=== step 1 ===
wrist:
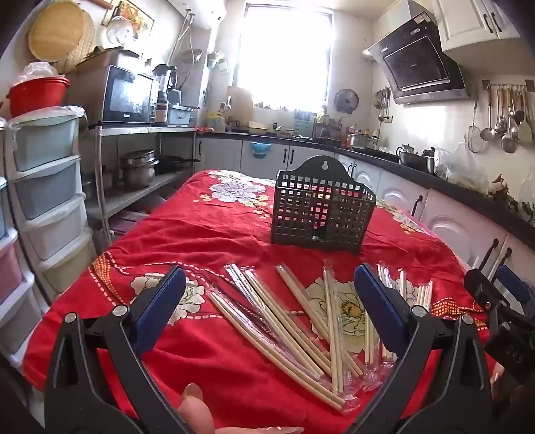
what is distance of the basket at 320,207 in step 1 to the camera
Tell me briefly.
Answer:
Maybe 338 millimetres.
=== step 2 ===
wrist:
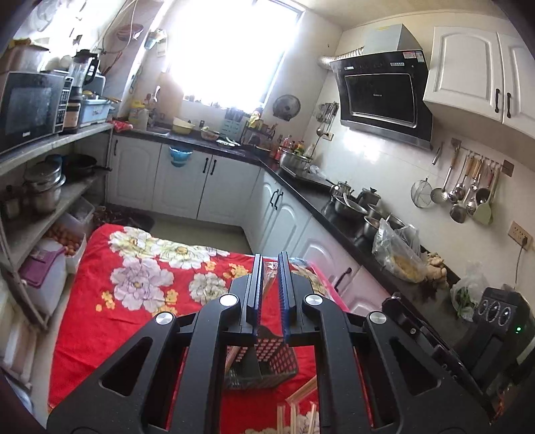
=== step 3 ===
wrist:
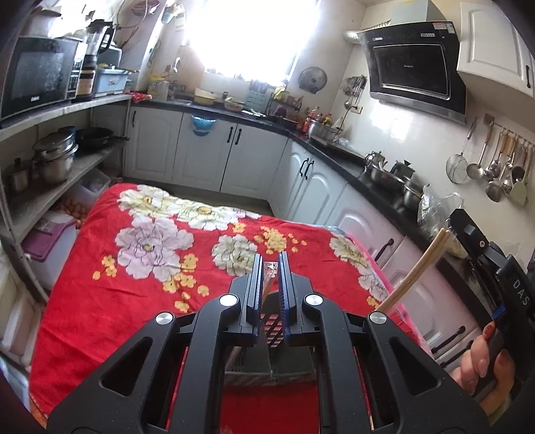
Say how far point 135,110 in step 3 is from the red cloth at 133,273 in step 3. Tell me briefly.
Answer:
It's about 1376 millimetres.
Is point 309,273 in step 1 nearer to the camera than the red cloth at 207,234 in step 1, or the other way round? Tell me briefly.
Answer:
Point 309,273 in step 1, it seems.
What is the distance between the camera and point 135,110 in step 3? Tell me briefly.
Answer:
Roughly 1121 millimetres.
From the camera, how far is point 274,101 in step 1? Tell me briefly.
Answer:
Somewhere near 2114 millimetres.
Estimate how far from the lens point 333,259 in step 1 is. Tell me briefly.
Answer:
The camera is 328 millimetres from point 333,259 in step 1.
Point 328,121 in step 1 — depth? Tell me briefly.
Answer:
I'd say 2035 millimetres.
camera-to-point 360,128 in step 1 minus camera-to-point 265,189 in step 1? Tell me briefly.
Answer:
By about 1450 millimetres.
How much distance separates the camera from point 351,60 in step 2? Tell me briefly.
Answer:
1065 millimetres or so.
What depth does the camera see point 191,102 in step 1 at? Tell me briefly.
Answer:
It's about 1759 millimetres away.
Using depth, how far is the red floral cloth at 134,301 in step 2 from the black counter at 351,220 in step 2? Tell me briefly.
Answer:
My estimate is 922 millimetres.
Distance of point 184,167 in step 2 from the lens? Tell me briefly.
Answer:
1453 millimetres from the camera.
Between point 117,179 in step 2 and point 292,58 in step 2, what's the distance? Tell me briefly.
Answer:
Approximately 2090 millimetres.
